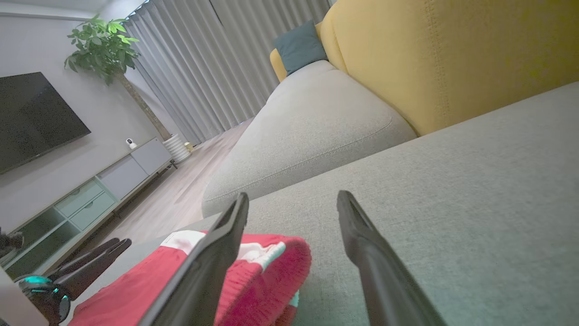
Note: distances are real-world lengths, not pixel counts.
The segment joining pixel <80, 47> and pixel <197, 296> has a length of three hundred eighty-four centimetres.
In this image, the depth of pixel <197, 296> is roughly six centimetres.
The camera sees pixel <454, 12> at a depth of twenty-nine centimetres.
